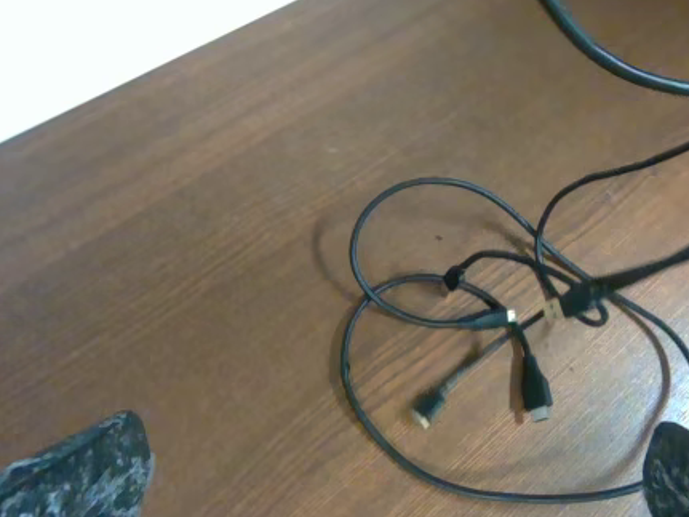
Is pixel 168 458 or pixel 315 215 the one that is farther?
pixel 315 215

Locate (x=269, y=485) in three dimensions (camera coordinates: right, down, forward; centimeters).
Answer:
(-5.2, 16.1, 37.5)

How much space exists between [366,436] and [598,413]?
0.181m

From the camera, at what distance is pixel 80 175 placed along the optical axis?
1.667 ft

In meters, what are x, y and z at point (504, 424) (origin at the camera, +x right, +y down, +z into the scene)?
(0.122, 0.127, 0.384)

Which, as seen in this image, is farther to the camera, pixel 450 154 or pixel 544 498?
pixel 450 154

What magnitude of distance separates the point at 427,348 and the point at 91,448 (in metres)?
0.352

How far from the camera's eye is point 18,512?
6.7 centimetres

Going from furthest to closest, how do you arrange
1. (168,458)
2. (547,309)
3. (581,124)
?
(581,124)
(547,309)
(168,458)

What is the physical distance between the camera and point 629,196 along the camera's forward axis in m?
0.474

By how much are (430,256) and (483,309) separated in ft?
0.215

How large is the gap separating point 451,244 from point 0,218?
39.5 centimetres

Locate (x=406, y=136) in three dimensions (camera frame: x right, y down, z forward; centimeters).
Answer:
(6.3, -12.1, 51.6)

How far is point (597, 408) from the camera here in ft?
1.264

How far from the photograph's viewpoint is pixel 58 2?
0.469m

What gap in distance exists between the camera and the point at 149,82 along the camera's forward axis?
56.0 cm

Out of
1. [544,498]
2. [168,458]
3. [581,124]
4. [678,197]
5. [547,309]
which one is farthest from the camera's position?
[581,124]

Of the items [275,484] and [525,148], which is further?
[525,148]

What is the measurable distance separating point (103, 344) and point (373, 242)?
0.758ft

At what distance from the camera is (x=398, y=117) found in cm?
52.8

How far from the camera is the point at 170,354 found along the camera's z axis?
423 mm

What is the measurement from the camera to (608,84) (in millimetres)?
542

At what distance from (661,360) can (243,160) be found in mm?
412
